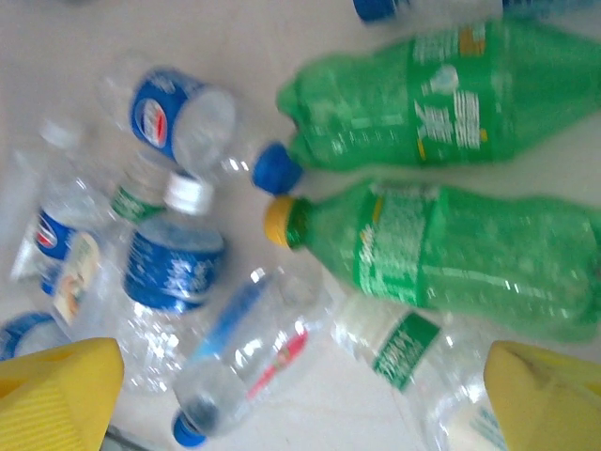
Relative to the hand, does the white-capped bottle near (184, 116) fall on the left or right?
left
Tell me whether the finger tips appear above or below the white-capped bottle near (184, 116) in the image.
below
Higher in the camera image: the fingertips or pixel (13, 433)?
the fingertips
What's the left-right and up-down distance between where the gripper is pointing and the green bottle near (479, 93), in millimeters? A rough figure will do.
65 millimetres to the right / 55 millimetres up
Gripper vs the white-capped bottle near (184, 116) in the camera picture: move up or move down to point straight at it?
up
